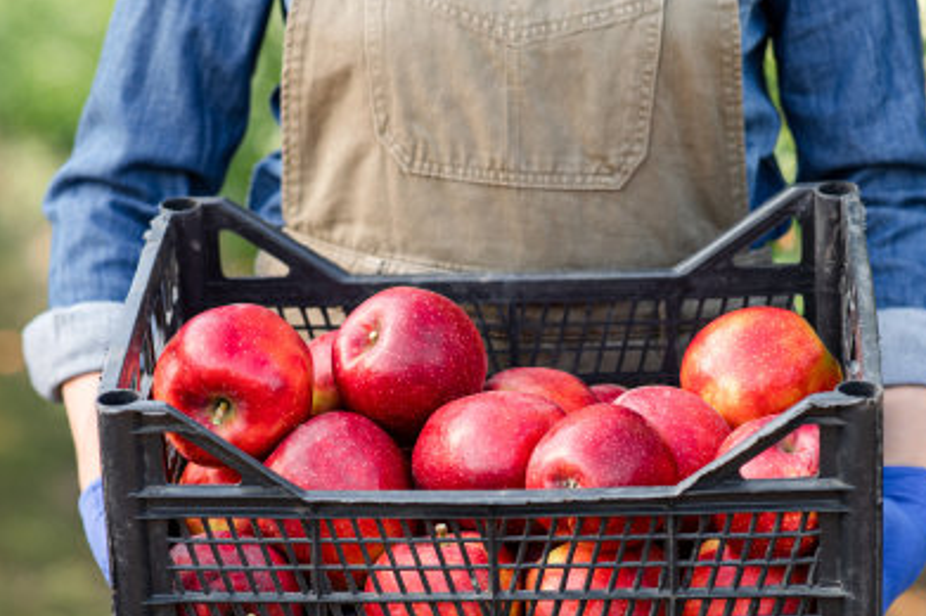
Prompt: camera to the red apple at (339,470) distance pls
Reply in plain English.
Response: About 1.21m from the camera.

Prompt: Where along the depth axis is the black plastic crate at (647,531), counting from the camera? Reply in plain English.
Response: About 1.14m from the camera.

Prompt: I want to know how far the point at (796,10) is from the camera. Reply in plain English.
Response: The point at (796,10) sits about 1.44m away.

